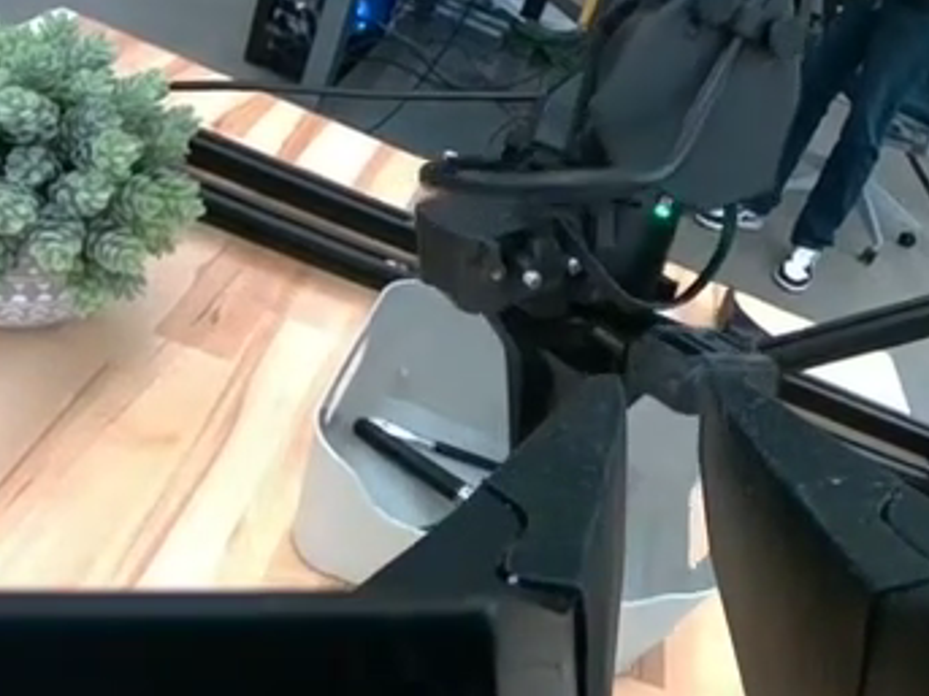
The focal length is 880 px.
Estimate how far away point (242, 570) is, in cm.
38.8
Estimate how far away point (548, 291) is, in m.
0.330
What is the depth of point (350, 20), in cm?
200.3
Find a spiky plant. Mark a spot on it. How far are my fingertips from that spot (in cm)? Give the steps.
Where the fingertips would meet: pixel (674, 419), depth ≈ 11.0 cm
Spiky plant: pixel (6, 163), depth ≈ 37.5 cm
Forward = object depth − fingertip depth = 37.5 − 11.0 = 26.5 cm
Right of the fingertips ≈ -26.3 cm
Down from the fingertips ≈ -6.3 cm
Total distance = √(forward² + right² + down²) = √(26.5² + (-26.3)² + (-6.3)²) = 37.9 cm
